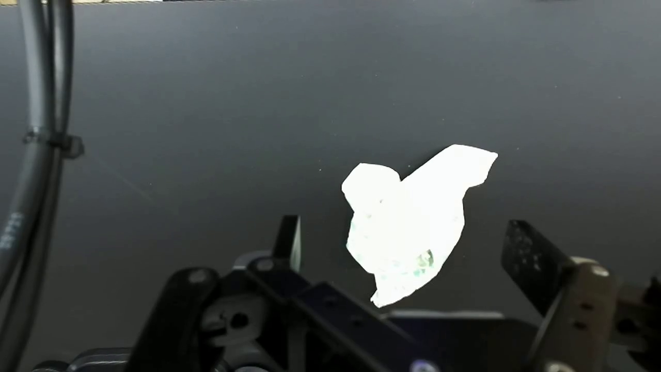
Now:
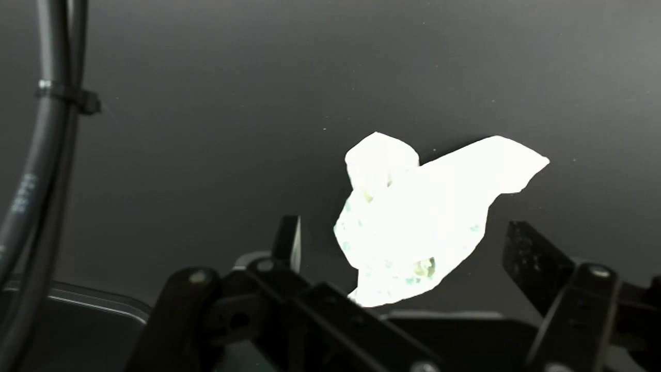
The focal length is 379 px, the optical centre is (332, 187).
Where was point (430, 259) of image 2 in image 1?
[428, 251]
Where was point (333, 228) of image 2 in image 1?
[346, 245]
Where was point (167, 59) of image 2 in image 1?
[186, 146]
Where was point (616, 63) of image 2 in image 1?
[526, 71]
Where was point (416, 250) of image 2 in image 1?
[415, 247]
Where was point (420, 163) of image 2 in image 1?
[401, 179]
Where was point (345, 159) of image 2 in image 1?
[341, 189]
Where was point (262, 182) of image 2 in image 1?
[280, 223]
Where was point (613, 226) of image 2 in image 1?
[563, 191]
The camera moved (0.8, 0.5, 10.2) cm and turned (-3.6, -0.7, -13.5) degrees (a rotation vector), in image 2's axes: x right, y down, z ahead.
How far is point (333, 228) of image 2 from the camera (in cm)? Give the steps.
Match in image 1: (346, 245)
Lens distortion: small
Without the rotation = (346, 245) rotated by (3.6, 0.7, 13.5) degrees = (339, 223)
Disparity in x = 339 − 333 = 6 px, too small to triangulate
Depth ≈ 45.4 cm
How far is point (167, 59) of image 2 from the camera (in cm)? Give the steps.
Match in image 1: (186, 146)
Lens distortion: small
Without the rotation = (186, 146) rotated by (3.6, 0.7, 13.5) degrees = (206, 89)
Disparity in x = 206 − 167 = 39 px
Pixels from centre = 206 − 332 = -126 px
Depth = (focal length × move right − pixels from centre × move ahead) / disparity = (379 × 0.8 − (-126) × 10.2) / 39 = (303.2 − (-1285.2)) / 39 = 1588.4 / 39 = 40.7 cm
